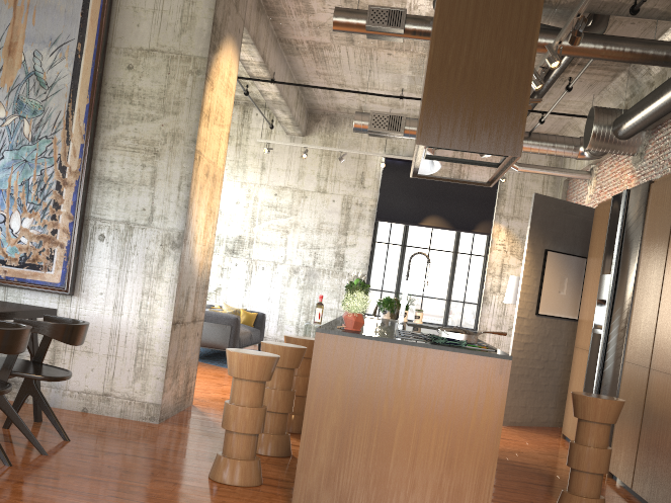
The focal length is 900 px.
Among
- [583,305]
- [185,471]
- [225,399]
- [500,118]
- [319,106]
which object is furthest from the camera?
[319,106]

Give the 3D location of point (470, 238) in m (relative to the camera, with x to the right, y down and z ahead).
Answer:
(2.88, -0.27, 19.54)

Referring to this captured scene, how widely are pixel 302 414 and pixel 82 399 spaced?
221 cm

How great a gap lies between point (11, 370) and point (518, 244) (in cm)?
1441

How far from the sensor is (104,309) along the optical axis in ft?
27.9

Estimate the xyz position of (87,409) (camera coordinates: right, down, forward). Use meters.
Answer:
(-2.39, 1.52, 8.46)

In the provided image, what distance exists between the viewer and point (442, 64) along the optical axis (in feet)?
19.1

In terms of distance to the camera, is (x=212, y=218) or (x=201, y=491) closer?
(x=201, y=491)

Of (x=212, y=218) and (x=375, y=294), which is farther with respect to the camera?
(x=375, y=294)

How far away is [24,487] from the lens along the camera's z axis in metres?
5.53

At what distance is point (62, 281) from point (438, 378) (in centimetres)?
433

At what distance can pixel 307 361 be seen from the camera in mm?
9114

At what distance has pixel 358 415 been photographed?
224 inches

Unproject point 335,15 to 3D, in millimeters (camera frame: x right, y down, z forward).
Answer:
(-7, -2482, 9655)

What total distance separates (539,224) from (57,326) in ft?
24.6

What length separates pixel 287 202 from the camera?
19694mm

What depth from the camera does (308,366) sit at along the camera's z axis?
913 cm

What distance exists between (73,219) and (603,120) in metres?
8.13

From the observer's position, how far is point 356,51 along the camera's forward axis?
1445cm

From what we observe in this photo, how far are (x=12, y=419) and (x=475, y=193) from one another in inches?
562

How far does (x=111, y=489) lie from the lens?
5800mm

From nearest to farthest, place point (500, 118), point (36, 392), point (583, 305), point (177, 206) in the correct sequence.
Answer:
point (500, 118) < point (36, 392) < point (177, 206) < point (583, 305)

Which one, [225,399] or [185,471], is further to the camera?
[225,399]
